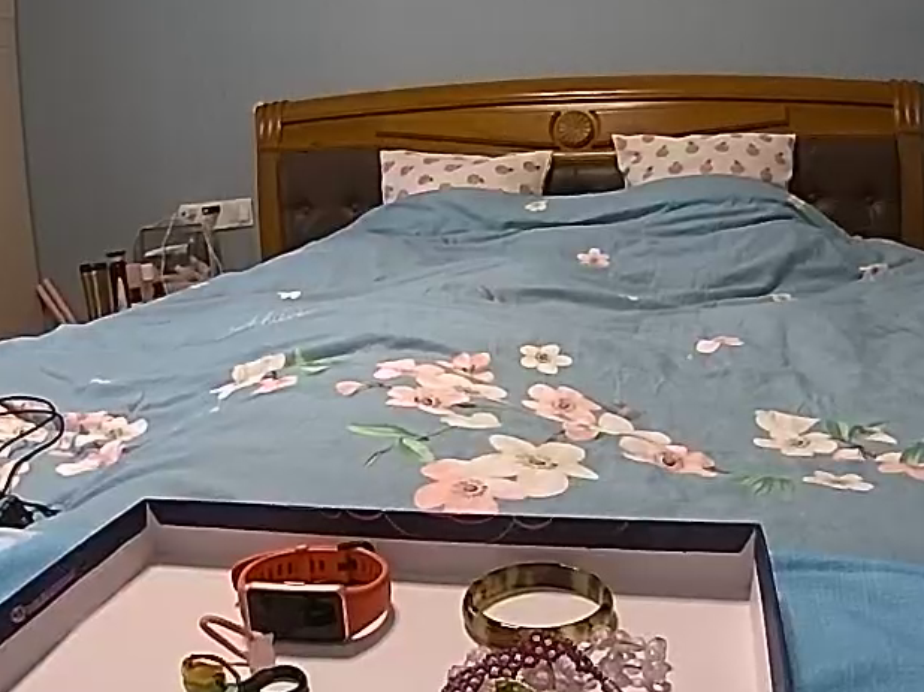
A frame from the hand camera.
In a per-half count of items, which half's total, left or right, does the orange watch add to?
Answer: Left.
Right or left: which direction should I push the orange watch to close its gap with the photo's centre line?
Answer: Right.
